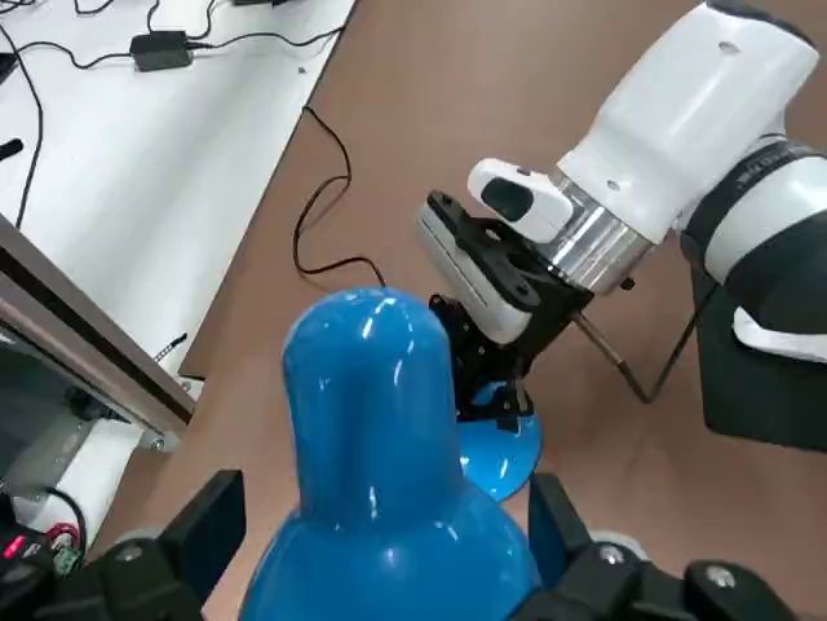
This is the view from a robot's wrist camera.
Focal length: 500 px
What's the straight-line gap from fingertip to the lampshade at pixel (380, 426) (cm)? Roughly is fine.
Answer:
Around 3 cm
